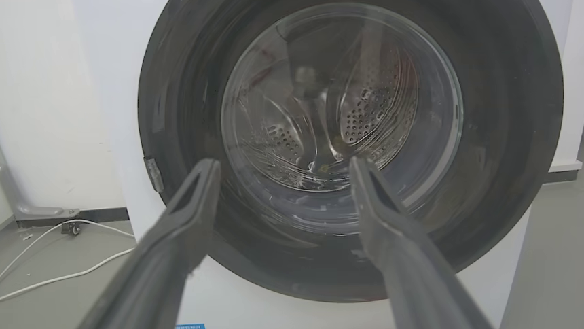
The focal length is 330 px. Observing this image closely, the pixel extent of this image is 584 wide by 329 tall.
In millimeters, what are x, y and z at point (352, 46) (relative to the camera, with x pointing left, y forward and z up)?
(-78, 429, 153)

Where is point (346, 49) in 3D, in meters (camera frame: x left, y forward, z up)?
(-0.071, 0.431, 0.151)

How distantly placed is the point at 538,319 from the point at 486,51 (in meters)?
0.660

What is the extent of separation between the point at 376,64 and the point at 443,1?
5.00 inches

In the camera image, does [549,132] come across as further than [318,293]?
No

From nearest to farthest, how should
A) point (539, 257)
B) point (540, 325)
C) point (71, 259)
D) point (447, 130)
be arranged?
point (447, 130) → point (540, 325) → point (539, 257) → point (71, 259)

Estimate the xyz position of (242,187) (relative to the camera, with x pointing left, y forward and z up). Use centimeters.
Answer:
(7.1, 47.6, -3.2)

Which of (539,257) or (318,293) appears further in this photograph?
(539,257)

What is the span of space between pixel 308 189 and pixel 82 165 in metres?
0.915

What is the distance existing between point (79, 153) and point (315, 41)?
3.250 feet

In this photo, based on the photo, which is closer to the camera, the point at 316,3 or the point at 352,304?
the point at 316,3

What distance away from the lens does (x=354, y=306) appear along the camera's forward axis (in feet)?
1.927

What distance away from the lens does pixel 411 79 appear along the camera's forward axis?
18.43 inches

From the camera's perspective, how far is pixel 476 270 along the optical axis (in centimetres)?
56.6

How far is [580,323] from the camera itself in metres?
0.689

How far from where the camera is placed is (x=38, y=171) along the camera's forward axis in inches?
43.33

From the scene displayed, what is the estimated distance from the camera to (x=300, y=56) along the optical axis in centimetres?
43.3

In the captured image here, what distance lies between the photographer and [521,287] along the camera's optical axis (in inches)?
31.04

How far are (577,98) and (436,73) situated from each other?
1.031 meters

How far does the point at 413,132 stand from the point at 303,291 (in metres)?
0.287

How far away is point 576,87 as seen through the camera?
3.543 feet

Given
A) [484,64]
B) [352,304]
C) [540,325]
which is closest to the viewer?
[484,64]

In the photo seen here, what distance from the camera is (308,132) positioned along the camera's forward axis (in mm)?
500
